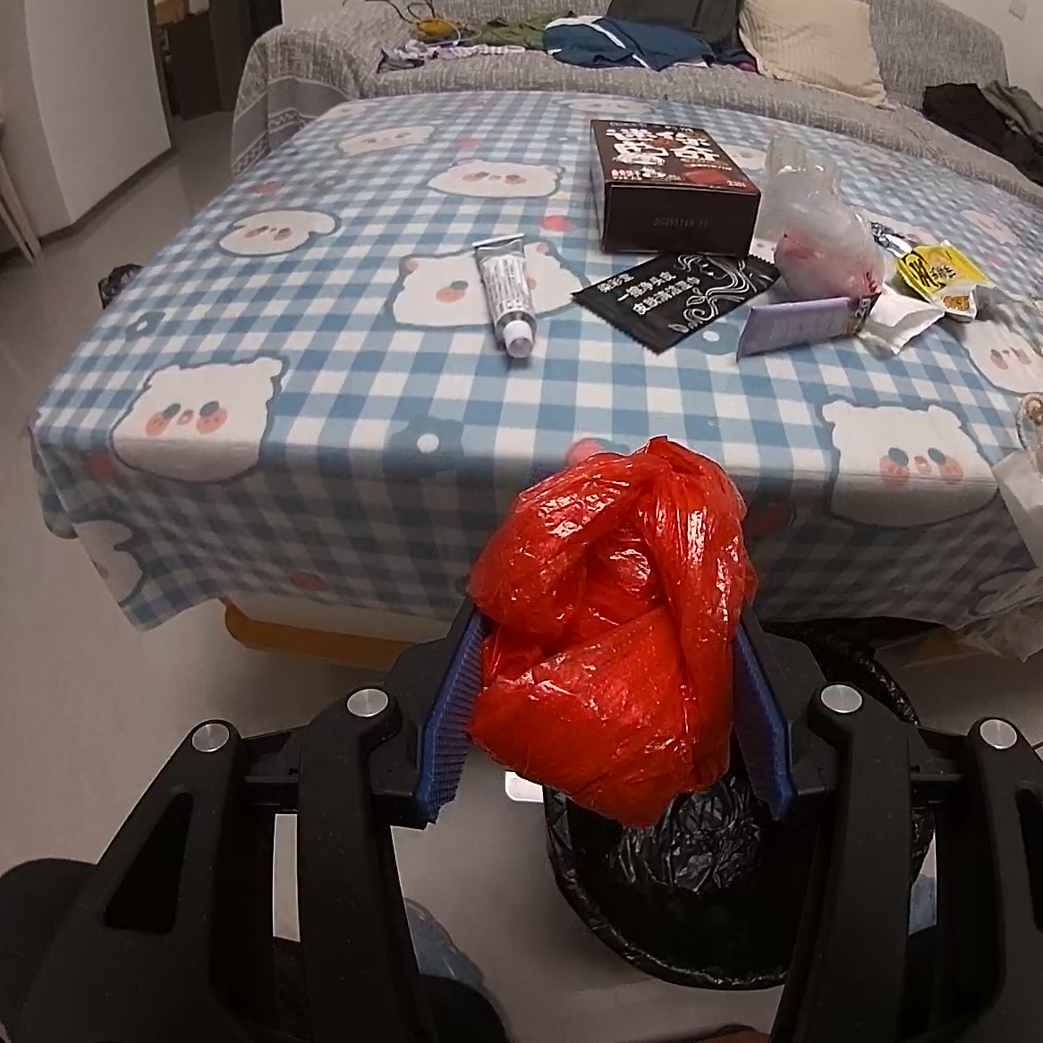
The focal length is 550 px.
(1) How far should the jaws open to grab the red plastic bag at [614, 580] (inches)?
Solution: 1.8
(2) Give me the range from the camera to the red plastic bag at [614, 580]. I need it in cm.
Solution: 10.4
